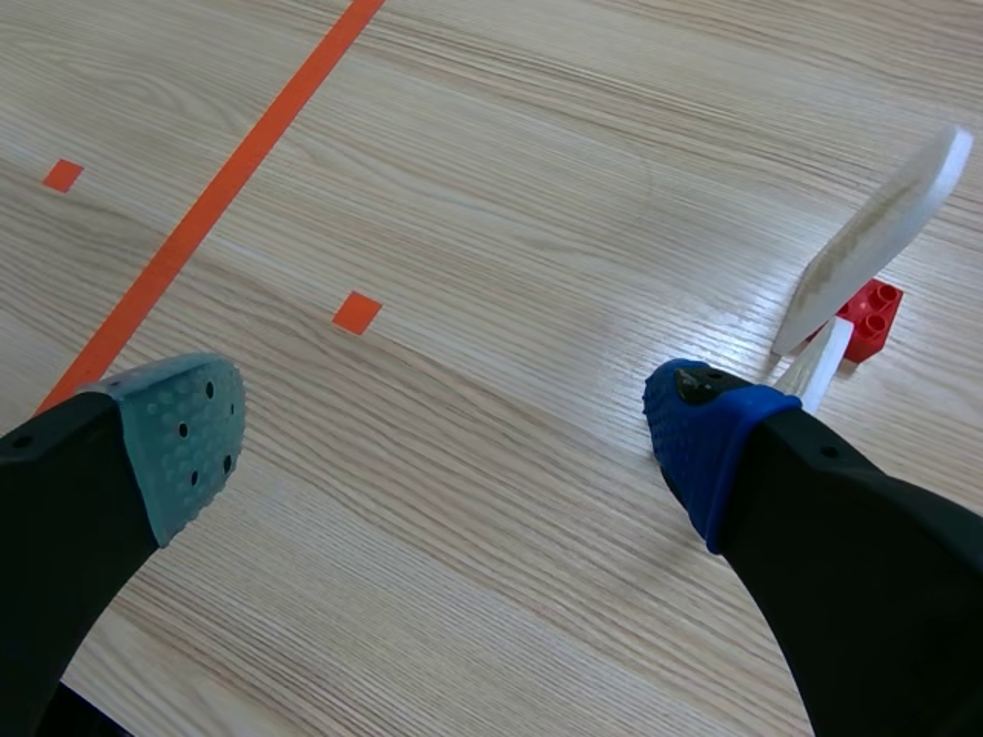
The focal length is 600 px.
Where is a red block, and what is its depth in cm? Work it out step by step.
Position in the image: (871, 307)
Opposite edges: (848, 360), (878, 281)
Size in the image = sqrt((878 - 848)^2 + (360 - 281)^2) = 85 px
Real size: about 3.9 cm
Depth = focal length * real size / size in the image = 600 * 3.9 / 85 = 27.5 cm
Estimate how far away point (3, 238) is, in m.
0.352
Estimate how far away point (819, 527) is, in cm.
7.9
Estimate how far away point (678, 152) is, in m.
0.333
